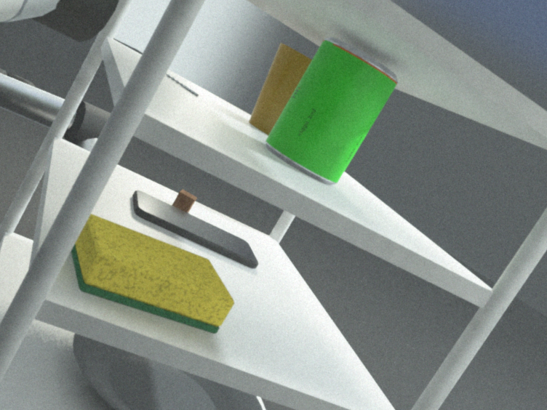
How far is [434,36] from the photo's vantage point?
41.9cm

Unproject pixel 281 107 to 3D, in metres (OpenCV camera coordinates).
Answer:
(0.009, -0.103, 0.688)

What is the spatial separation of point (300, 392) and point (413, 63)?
0.261m

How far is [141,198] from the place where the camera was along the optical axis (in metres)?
0.699

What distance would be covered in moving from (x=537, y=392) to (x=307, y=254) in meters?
0.925

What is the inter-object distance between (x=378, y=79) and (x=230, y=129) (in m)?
0.131

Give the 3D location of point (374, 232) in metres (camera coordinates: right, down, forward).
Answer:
(0.071, 0.019, 0.457)

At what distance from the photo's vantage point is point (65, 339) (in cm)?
64.4

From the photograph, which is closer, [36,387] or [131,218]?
[36,387]

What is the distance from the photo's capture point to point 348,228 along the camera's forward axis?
450 millimetres

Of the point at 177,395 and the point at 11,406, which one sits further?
the point at 177,395

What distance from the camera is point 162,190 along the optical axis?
814mm

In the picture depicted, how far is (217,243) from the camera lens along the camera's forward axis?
2.283 ft

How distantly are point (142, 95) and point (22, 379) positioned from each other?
0.306m

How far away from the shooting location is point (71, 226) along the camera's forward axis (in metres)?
0.389

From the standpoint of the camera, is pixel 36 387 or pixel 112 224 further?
pixel 36 387

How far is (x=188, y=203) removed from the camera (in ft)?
2.511

